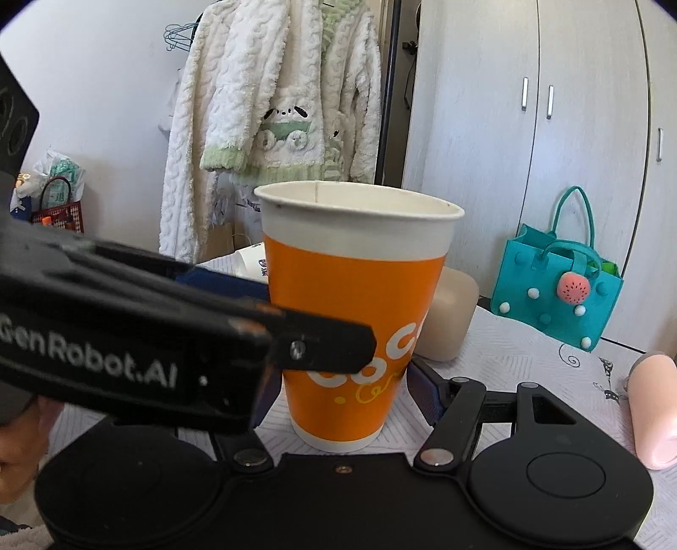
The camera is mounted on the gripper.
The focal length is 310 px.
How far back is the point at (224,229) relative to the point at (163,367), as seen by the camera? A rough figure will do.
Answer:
1.35 metres
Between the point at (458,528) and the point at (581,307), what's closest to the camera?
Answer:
the point at (458,528)
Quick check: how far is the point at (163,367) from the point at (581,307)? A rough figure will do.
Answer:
0.74 metres
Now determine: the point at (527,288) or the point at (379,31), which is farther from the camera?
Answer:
the point at (379,31)
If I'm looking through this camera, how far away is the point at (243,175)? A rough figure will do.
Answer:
0.66 metres
